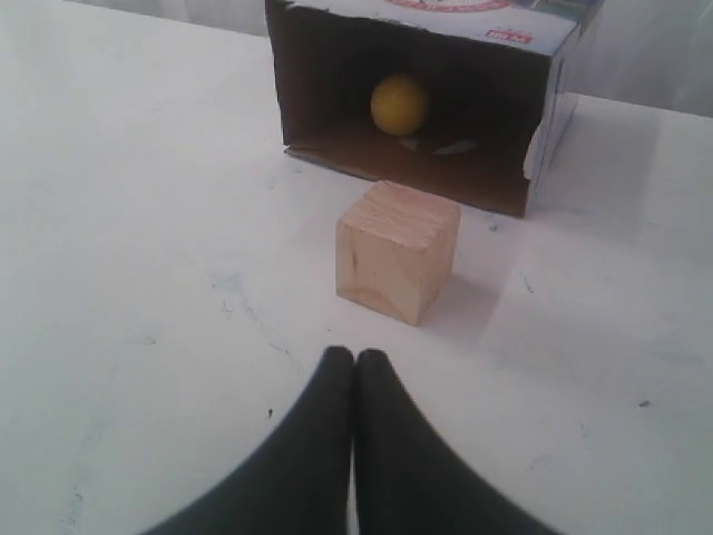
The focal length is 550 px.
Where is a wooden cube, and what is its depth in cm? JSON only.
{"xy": [397, 236], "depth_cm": 32.1}
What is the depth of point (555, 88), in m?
0.402
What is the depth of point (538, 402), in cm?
30.1
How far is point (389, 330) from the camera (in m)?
0.342
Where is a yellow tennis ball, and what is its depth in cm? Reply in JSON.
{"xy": [399, 99], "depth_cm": 51.9}
